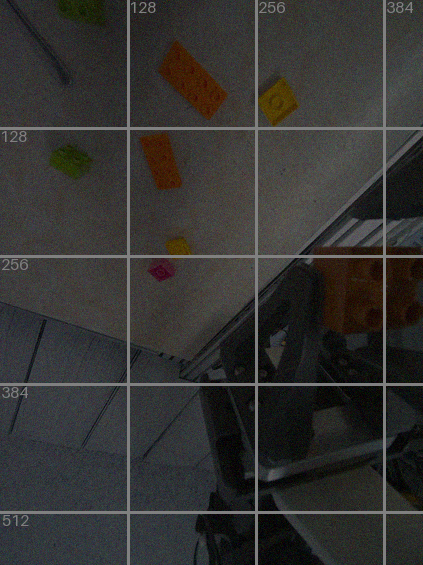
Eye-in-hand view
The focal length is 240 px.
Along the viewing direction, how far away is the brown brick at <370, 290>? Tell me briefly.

Looks like 8.1 centimetres.

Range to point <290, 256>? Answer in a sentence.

It's 39.4 centimetres away.

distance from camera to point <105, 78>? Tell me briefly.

Around 26.3 centimetres.

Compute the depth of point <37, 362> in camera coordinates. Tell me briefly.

Around 54.7 centimetres.

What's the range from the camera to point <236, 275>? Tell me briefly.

Somewhere near 43.2 centimetres.

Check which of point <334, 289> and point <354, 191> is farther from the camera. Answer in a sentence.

The more distant is point <354, 191>.

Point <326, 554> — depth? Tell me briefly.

Roughly 8.7 centimetres from the viewpoint.

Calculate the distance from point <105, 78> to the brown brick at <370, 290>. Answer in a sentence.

It comes to 32.8 centimetres.

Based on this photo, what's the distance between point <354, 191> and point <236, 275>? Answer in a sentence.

That's roughly 21.2 centimetres.

